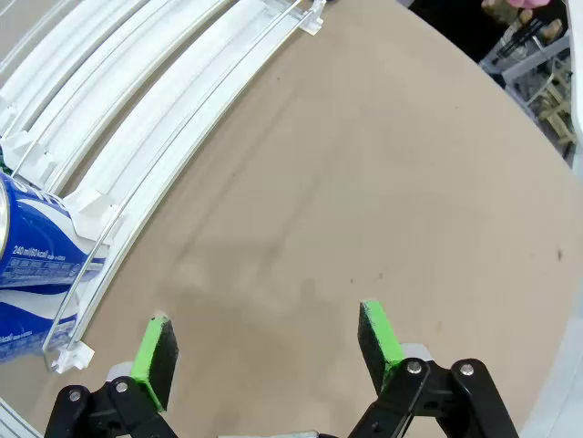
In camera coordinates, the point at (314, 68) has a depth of 285 millimetres.
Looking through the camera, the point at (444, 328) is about 279 millimetres away.
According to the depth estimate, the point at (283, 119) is 271 millimetres from the camera.
